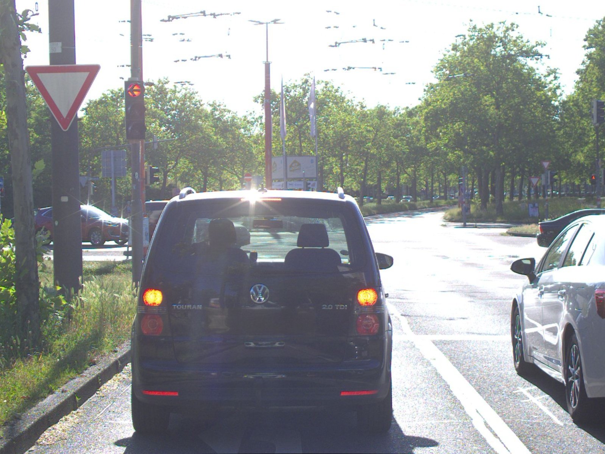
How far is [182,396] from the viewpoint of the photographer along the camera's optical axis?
7980 mm

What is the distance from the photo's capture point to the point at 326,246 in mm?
8059

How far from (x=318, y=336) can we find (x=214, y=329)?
649 millimetres

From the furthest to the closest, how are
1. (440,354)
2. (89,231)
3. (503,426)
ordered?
1. (89,231)
2. (440,354)
3. (503,426)

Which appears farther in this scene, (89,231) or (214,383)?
(89,231)

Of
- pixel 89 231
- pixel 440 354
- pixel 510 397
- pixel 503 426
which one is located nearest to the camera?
pixel 503 426

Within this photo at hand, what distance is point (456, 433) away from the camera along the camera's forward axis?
8.78 metres

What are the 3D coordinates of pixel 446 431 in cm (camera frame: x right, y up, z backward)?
(99, -139, -890)

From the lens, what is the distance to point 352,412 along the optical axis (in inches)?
324

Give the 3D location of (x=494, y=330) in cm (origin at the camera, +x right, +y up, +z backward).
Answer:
(239, -128, -1619)

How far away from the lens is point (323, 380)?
26.0 feet

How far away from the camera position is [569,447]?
8287mm

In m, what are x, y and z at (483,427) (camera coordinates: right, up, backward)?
(1.24, -1.36, -8.88)

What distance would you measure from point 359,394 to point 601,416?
188 centimetres

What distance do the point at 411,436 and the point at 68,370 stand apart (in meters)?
3.19

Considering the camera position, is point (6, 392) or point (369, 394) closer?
point (369, 394)

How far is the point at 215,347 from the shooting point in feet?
26.5

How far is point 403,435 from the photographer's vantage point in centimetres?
873

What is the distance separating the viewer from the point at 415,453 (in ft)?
26.6

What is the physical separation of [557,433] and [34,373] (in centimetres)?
420

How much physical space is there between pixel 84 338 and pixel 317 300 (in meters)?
5.53

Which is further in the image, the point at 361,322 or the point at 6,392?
the point at 6,392

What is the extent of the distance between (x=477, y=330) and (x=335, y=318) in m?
8.41
